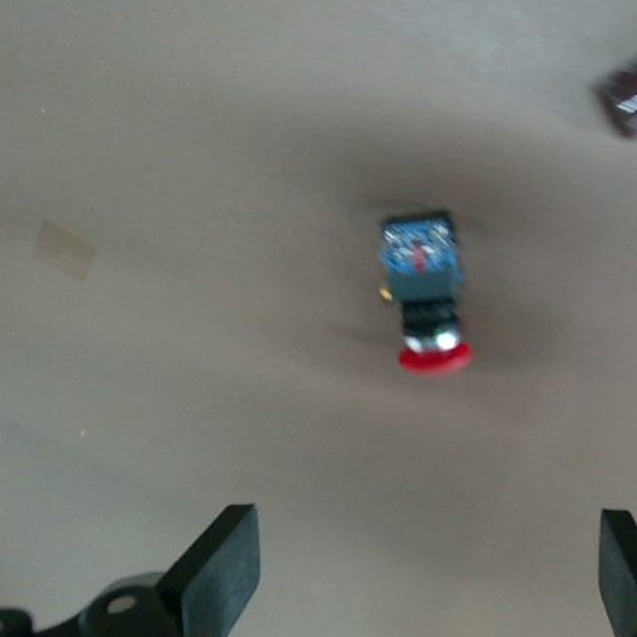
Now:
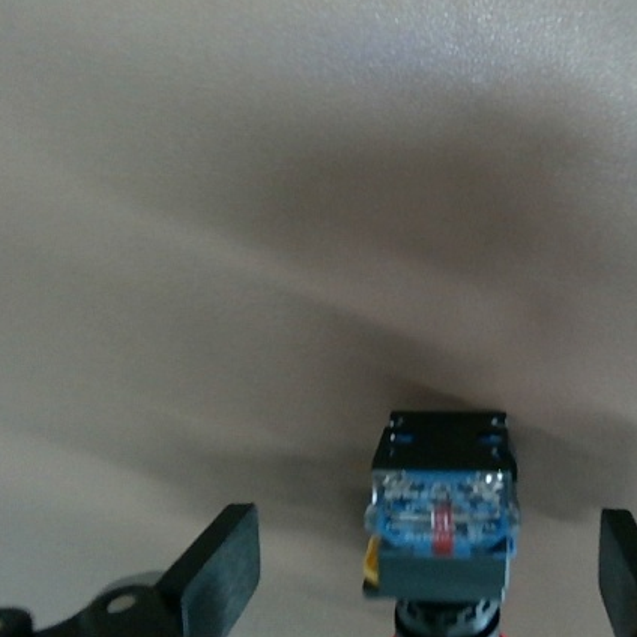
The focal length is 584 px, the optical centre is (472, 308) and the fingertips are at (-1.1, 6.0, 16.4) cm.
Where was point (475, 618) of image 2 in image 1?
[440, 309]
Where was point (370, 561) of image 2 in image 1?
[386, 286]
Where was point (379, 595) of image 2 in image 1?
[391, 301]
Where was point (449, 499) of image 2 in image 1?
[419, 240]
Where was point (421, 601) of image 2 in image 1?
[413, 303]
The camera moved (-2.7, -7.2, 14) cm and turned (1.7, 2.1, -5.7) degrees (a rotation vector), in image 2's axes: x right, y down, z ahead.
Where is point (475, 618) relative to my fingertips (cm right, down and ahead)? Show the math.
Match in image 1: (440, 309)
Lens distortion: small
Without the rotation = (440, 309) rotated by (-1.7, -2.1, 5.7) degrees = (418, 322)
Disparity in y = 322 - 618 = -296 px
Pixels from centre = 322 - 308 = 14 px
Depth = (focal length * move down - pixels from centre * move ahead) / disparity = (584 * (-7.2) - 14 * 14) / (-296) = (-4204.8 - 196) / (-296) = -4400.8 / (-296) = 14.9 cm
Right of the camera = (x - centre x) * depth / focal length = (475 - 472) * 14.9 / 584 = 0.1 cm
Down from the camera = (y - centre y) * depth / focal length = (618 - 308) * 14.9 / 584 = 7.9 cm
Offset = (right, down, depth) - fingertips = (0.1, 7.9, 14.9) - (-1.1, 6.0, 16.4) = (1.2, 1.9, -1.5) cm
Between the fingers? no
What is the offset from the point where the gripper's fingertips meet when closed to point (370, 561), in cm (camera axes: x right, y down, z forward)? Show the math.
Match in image 1: (386, 286)
Lens distortion: small
Without the rotation = (386, 286) rotated by (-1.7, -2.1, 5.7) degrees = (366, 294)
Disparity in y = 294 - 561 = -267 px
Pixels from centre = 294 - 308 = -14 px
Depth = (focal length * move down - pixels from centre * move ahead) / disparity = (584 * (-7.2) - (-14) * 14) / (-267) = (-4204.8 - (-196)) / (-267) = -4008.8 / (-267) = 15.0 cm
Right of the camera = (x - centre x) * depth / focal length = (370 - 472) * 15.0 / 584 = -2.6 cm
Down from the camera = (y - centre y) * depth / focal length = (561 - 308) * 15.0 / 584 = 6.5 cm
Offset = (right, down, depth) - fingertips = (-2.6, 6.5, 15.0) - (-1.1, 6.0, 16.4) = (-1.5, 0.5, -1.4) cm
Between the fingers? yes
